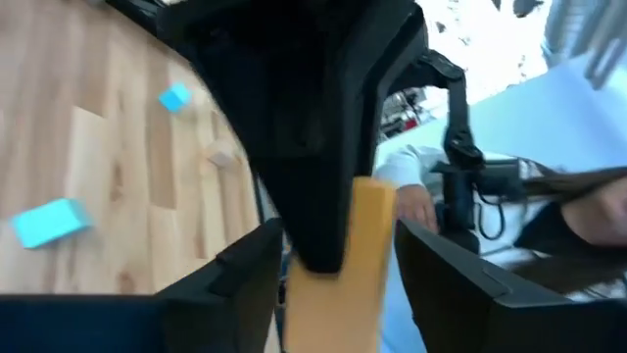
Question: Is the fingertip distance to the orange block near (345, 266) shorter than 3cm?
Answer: yes

